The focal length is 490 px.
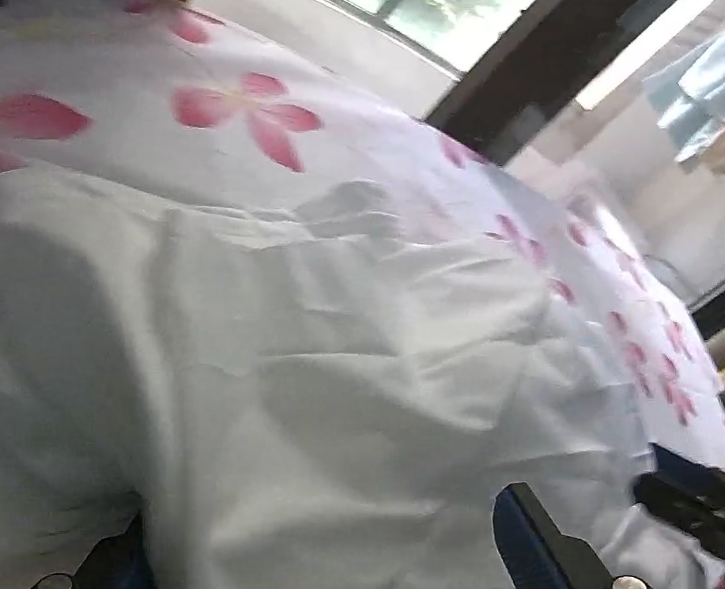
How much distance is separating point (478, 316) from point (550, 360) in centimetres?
2.9

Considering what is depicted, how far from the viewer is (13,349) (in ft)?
0.336

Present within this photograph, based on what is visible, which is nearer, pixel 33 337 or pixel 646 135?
pixel 33 337

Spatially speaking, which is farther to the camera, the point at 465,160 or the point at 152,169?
the point at 465,160

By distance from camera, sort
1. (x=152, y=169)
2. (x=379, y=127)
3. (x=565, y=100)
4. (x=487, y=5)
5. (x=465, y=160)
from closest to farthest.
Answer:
(x=152, y=169) < (x=379, y=127) < (x=465, y=160) < (x=565, y=100) < (x=487, y=5)

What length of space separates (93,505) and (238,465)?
3.8 centimetres

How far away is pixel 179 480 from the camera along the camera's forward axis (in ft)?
0.285

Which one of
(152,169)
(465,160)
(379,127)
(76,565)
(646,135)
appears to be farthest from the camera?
(646,135)

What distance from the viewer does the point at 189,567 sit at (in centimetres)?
7.9

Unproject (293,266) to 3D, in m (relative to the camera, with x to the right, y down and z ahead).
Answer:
(-0.021, -0.009, 0.150)

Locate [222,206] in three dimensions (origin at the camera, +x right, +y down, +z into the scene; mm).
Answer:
(-55, -36, 186)

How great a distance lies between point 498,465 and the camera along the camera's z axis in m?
0.125

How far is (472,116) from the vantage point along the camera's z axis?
1.554 feet

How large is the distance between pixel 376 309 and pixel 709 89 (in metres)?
1.576

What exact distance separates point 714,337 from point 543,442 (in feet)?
3.170

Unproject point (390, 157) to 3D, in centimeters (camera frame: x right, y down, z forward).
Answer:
(1.9, -9.2, 32.0)

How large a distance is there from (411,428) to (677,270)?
2295 millimetres

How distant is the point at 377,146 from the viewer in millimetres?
319

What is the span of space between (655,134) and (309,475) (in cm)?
234.1

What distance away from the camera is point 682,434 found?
379mm

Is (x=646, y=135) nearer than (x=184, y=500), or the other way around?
(x=184, y=500)

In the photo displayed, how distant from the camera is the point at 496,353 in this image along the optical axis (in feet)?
0.472

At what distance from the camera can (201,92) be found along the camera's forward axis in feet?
0.761
